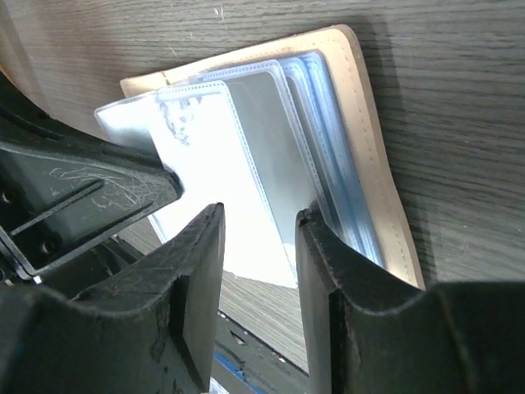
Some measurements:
Prompt: State whether the tan card holder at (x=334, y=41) appears left or right of the gripper.
Response: right

Prompt: how much further forward from the gripper tips to the tan card holder
Response: 1.6 centimeters

